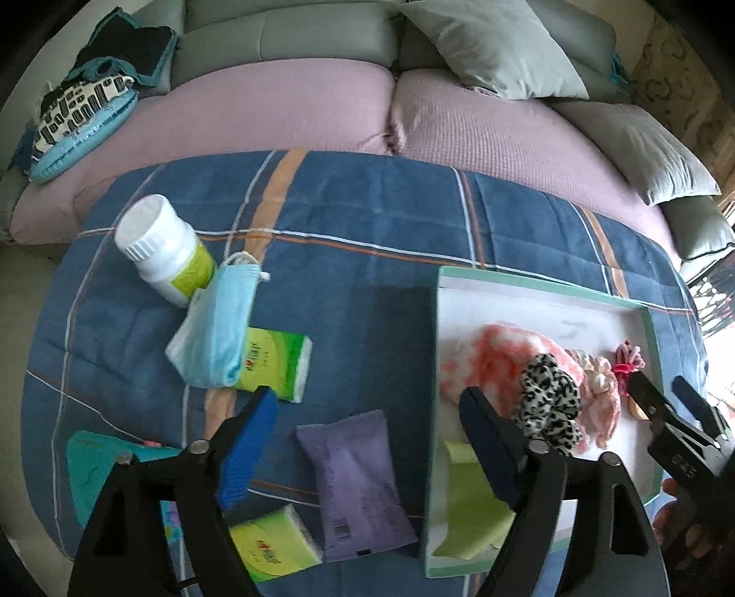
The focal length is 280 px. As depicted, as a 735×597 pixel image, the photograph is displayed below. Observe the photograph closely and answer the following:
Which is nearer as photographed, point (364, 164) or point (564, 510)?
point (564, 510)

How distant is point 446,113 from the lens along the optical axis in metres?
0.380

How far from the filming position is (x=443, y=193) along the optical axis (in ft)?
0.922

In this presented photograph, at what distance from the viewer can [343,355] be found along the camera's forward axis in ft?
0.680

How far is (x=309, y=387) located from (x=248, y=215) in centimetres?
18.0

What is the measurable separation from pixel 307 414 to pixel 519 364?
0.150m

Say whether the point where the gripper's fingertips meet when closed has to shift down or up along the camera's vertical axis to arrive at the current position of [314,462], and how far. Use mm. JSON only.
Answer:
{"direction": "down", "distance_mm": 61}

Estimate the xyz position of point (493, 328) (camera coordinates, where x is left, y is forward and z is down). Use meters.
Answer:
(-0.085, 0.174, 0.008)

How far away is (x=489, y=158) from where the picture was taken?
0.342 meters

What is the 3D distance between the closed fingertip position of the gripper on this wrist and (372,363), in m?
0.076

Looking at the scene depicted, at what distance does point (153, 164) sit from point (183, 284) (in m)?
0.345

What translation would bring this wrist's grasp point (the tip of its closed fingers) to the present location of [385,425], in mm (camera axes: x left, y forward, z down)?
(-13, 49, 39)

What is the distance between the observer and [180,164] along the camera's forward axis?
0.975ft

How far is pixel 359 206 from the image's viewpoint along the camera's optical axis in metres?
0.262

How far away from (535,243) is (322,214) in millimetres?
227

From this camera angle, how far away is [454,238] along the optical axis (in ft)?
0.837

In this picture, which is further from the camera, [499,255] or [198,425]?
[499,255]

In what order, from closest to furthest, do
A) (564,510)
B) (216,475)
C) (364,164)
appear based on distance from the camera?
(216,475)
(564,510)
(364,164)

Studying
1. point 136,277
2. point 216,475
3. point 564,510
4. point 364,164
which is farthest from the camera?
point 364,164

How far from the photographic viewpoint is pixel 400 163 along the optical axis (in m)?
0.301

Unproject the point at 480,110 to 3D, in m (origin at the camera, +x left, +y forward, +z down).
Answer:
(-0.213, 0.390, -0.383)

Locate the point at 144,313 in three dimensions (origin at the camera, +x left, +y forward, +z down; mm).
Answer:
(208, 206, -3)

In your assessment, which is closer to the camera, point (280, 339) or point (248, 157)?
point (280, 339)

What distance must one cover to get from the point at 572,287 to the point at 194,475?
0.956 ft

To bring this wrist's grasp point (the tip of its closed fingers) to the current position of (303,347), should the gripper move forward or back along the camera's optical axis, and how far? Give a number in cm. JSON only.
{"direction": "forward", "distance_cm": 5.6}

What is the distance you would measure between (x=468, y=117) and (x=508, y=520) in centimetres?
54.3

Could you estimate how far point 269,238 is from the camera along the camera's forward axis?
0.787 ft
